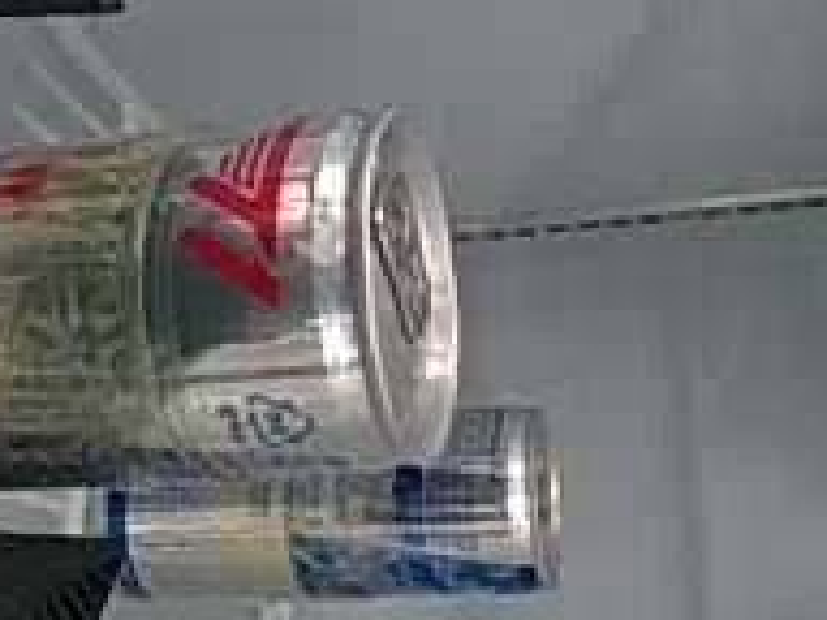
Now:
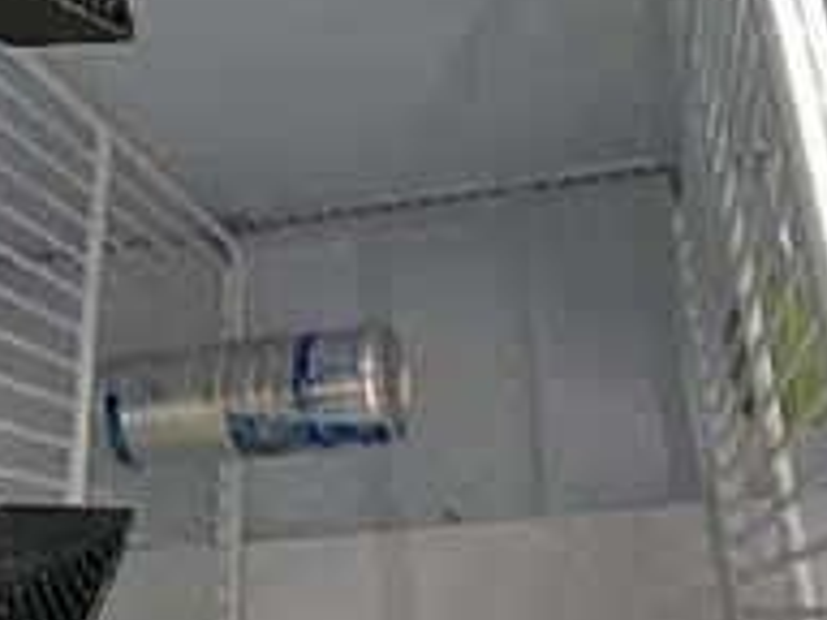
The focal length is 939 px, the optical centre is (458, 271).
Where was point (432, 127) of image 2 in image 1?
[587, 122]
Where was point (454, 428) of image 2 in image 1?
[582, 533]
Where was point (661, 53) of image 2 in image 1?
out of view
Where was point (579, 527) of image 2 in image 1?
out of view
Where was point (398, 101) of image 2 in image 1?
[548, 80]
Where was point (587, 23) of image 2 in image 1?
out of view
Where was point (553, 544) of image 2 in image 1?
out of view
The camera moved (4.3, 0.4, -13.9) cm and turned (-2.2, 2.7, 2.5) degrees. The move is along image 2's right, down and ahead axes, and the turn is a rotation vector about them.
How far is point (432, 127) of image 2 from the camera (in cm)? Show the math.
Match in image 1: (587, 122)
Lens distortion: small
Corrected for the turn = (587, 122) rotated by (2.2, -2.7, -2.5) degrees = (536, 81)
Parallax in x = 536 - 432 = 104 px
Pixels from centre = 536 - 458 = 78 px
Depth = (focal length · move right - pixels from centre · move ahead) / parallax = (939 · 4.3 - 78 · (-13.9)) / 104 = (4037.7 - (-1084.2)) / 104 = 5121.9 / 104 = 49.2 cm
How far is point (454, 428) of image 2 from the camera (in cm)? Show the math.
Match in image 1: (582, 533)
Lens distortion: small
Corrected for the turn = (582, 533) rotated by (2.2, -2.7, -2.5) degrees = (547, 489)
Parallax in x = 547 - 454 = 93 px
Pixels from centre = 547 - 458 = 89 px
Depth = (focal length · move right - pixels from centre · move ahead) / parallax = (939 · 4.3 - 89 · (-13.9)) / 93 = (4037.7 - (-1237.1)) / 93 = 5274.8 / 93 = 56.7 cm
